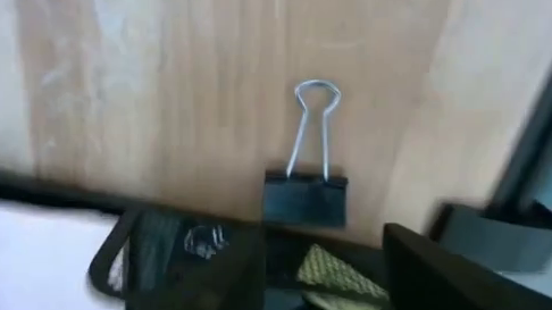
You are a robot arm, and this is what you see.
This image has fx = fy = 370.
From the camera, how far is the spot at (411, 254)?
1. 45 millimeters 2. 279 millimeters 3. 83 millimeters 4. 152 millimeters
3. 83 millimeters
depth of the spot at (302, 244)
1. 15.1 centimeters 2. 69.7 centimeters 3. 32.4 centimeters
1. 15.1 centimeters
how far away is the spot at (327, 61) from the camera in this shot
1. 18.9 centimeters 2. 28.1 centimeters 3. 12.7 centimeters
3. 12.7 centimeters
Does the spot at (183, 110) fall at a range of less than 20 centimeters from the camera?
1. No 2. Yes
2. Yes
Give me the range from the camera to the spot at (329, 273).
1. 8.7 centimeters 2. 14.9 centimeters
2. 14.9 centimeters
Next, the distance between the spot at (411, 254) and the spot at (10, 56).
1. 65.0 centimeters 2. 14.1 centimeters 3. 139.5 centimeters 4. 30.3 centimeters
2. 14.1 centimeters
